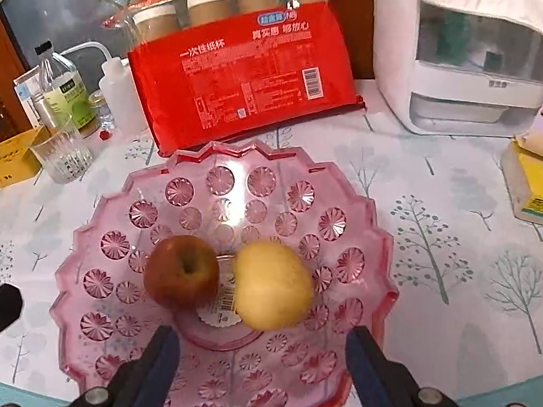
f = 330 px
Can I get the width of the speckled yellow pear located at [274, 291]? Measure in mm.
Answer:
Close to 56 millimeters.
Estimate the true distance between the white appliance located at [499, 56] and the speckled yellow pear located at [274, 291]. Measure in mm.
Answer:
Roughly 397 millimeters.
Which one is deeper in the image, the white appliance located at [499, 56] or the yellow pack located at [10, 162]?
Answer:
That's the yellow pack.
